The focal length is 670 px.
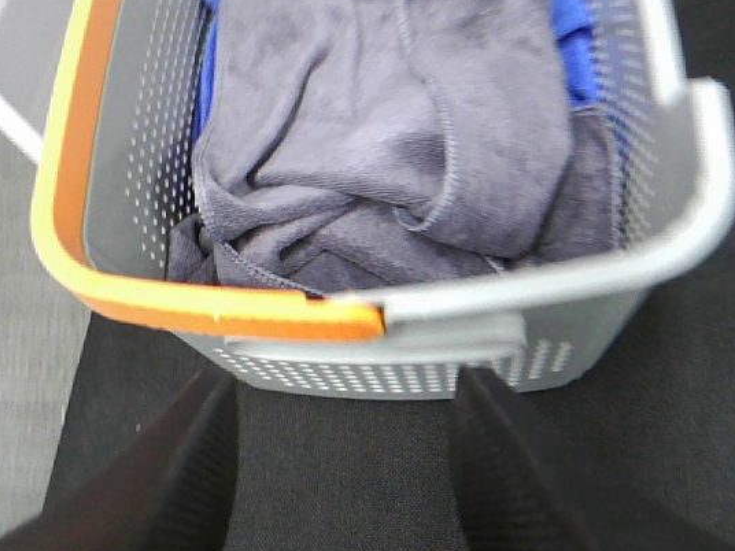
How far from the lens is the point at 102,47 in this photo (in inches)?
12.70

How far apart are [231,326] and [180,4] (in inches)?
10.07

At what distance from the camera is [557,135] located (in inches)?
13.85

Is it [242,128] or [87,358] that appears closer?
[242,128]

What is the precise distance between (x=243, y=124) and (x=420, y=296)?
0.677ft

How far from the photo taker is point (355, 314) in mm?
233

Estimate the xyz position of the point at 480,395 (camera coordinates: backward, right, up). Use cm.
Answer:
(-11.2, 1.8, -1.9)

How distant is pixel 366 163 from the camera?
0.35 metres

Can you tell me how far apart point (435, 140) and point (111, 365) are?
262 mm

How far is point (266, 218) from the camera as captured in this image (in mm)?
342

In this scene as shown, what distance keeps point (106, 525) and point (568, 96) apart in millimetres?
357

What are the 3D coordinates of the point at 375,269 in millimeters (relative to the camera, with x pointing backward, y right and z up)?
(-360, 4, 3)

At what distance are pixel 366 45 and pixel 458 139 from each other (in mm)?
130

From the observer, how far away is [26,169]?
1.43 metres

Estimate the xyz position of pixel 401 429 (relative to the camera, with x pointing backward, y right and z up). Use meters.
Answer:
(-0.404, 0.020, -0.090)

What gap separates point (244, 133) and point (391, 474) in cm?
21.3

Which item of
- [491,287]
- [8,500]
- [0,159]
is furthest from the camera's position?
[0,159]

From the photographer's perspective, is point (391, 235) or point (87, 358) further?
point (87, 358)

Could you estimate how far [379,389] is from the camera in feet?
1.22

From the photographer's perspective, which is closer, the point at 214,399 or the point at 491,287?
the point at 214,399

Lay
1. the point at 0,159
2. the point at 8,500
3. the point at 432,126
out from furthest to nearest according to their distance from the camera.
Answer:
the point at 0,159 → the point at 8,500 → the point at 432,126

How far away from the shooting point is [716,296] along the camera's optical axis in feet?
1.34

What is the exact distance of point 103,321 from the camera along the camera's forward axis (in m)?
0.46
